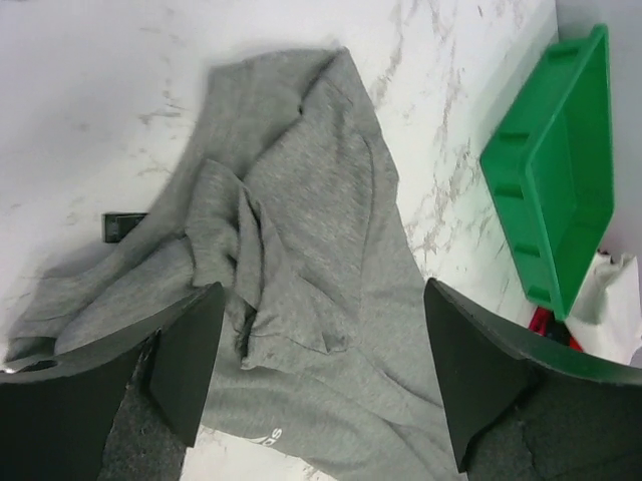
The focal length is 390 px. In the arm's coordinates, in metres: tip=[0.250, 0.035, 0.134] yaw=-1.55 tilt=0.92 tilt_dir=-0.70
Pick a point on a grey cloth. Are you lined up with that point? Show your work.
Grey cloth: pixel (275, 207)
Going straight down, the gripper lands at: (202, 241)
Error right in the image ≈ 0.058 m
Error up in the image ≈ 0.013 m
Image right, in the arm's axes = (cos(yaw), sin(yaw)) = (cos(-1.55), sin(-1.55)) = (0.021, -1.000)
Image up, in the arm's axes = (-sin(yaw), cos(yaw)) = (1.000, 0.021)
Move = error right × image right + error up × image up = 0.058 × (0.021, -1.000) + 0.013 × (1.000, 0.021) = (0.014, -0.058) m
Target = tip + move = (0.250, 0.035) + (0.014, -0.058) = (0.264, -0.023) m
Distance to move = √(0.014² + (-0.058)²) = 0.060 m
Lined up (within 0.02 m)? 0.060 ≥ 0.02, so no
